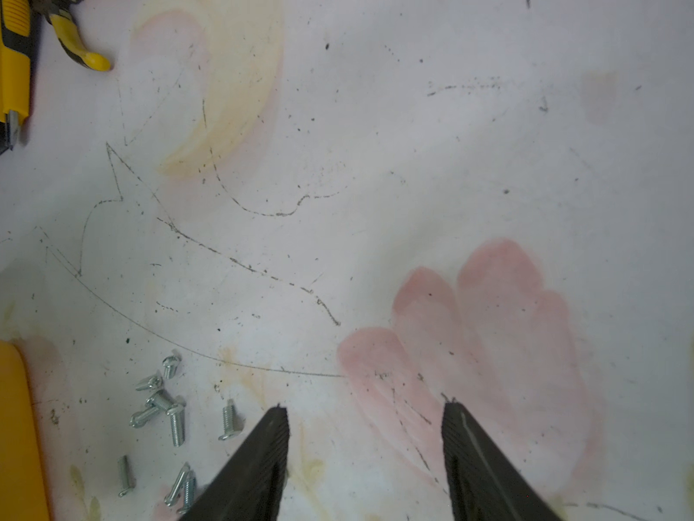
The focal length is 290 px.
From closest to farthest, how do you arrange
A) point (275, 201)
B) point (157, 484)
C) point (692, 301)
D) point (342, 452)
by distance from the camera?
point (692, 301)
point (342, 452)
point (275, 201)
point (157, 484)

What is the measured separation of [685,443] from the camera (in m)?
0.10

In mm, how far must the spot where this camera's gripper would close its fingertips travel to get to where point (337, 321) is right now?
65

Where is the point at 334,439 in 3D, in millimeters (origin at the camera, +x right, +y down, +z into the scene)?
(-6, 88, 156)

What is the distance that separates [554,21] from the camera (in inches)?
4.68

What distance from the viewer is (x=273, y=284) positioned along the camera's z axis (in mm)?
176

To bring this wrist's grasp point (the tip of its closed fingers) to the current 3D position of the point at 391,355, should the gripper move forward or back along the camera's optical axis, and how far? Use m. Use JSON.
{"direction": "forward", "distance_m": 0.049}

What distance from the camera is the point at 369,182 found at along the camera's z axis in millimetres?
152

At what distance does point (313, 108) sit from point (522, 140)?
0.363 feet

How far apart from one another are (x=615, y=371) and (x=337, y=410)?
124mm

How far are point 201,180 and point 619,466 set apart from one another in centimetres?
25.5

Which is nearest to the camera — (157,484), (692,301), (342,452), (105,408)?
(692,301)

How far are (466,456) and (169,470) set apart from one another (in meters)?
0.22

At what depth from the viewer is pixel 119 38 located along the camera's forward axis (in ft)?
0.81

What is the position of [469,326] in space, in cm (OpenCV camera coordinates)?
(5.6, 2.8, 13.0)

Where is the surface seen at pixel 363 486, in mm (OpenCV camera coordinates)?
(9, 106, 149)

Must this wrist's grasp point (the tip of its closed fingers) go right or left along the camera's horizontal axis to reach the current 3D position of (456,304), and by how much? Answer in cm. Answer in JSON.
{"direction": "right", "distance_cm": 4.5}

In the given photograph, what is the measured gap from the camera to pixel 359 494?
0.490 ft

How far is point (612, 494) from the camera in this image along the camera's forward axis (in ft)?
0.35

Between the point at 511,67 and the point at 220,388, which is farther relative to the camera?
the point at 220,388

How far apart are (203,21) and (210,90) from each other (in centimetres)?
4.9

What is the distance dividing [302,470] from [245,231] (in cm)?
13.2

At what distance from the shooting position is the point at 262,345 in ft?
0.58

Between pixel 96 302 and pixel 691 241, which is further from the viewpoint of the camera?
pixel 96 302

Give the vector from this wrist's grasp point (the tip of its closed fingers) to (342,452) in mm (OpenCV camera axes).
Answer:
(-7, 44, 58)

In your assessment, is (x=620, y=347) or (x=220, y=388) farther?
(x=220, y=388)

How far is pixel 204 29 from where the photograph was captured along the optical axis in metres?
0.21
